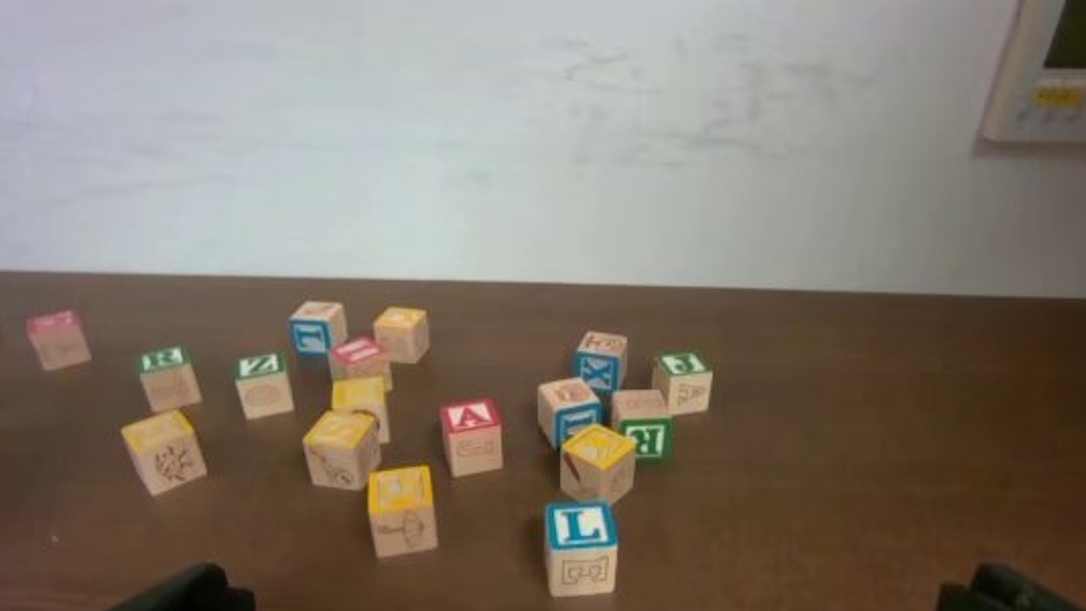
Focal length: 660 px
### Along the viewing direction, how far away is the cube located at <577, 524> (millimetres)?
About 301 mm.

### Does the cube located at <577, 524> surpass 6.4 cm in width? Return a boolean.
False

